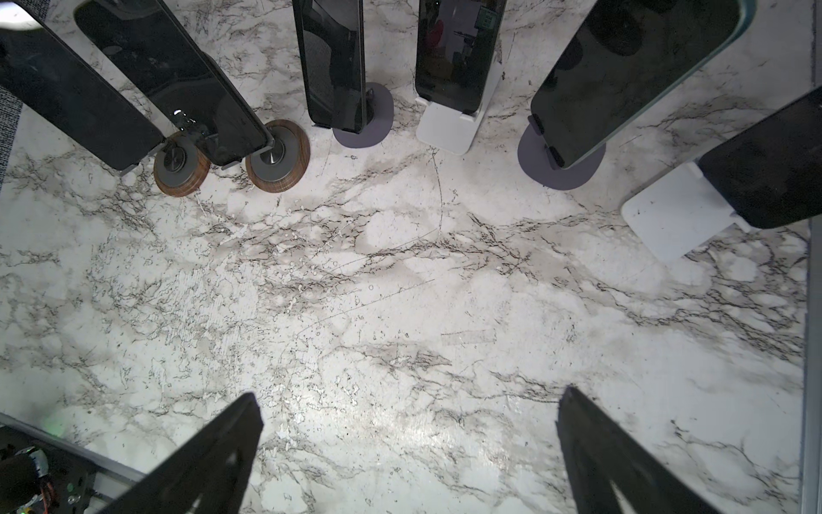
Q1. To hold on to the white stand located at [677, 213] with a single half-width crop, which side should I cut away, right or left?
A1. left

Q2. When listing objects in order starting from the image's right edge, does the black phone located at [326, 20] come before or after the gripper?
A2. after

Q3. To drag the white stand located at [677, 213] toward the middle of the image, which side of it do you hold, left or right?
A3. left

